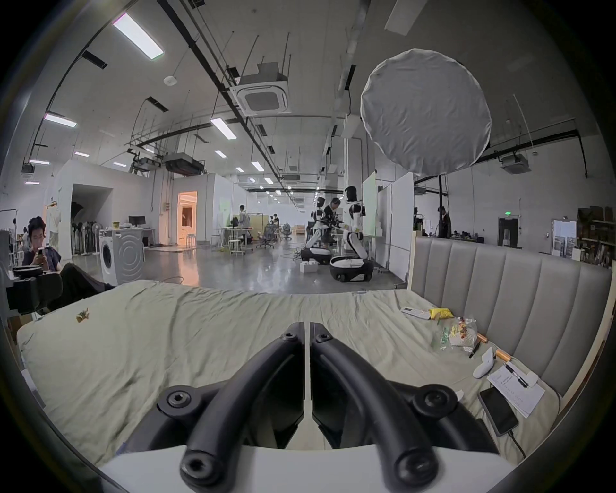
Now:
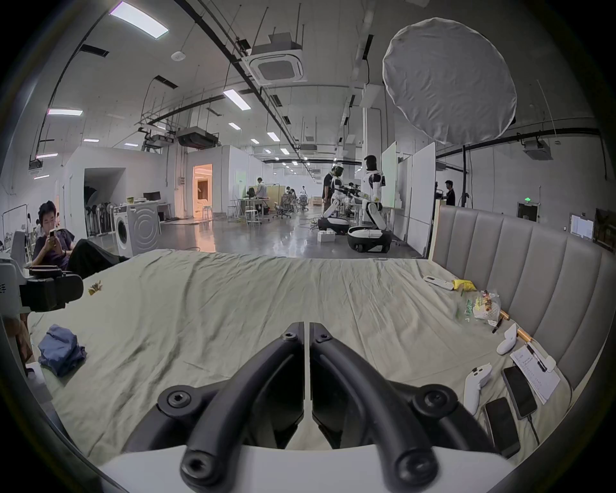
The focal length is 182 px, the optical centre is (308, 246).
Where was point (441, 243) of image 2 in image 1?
[418, 274]
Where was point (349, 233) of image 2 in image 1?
[331, 263]
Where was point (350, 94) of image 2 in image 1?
[332, 124]
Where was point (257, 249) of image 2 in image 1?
[240, 280]
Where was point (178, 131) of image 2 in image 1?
[166, 156]
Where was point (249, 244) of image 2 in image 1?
[232, 274]
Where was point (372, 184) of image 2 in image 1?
[353, 214]
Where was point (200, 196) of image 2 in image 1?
[184, 223]
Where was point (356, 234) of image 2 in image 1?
[338, 264]
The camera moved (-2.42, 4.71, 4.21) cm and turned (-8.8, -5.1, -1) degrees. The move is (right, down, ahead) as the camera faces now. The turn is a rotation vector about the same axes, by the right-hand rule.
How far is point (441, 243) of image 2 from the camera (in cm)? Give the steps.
Match in image 1: (418, 274)
Lens distortion: too large to triangulate
Estimated depth: about 87.8 cm
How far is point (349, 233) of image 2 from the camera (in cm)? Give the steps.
Match in image 1: (331, 263)
Lens distortion: small
Without the rotation = (331, 263) rotated by (8.8, 5.1, 1) degrees = (348, 236)
Disparity in y = 236 - 233 = 3 px, too small to triangulate
Estimated depth: about 295.5 cm
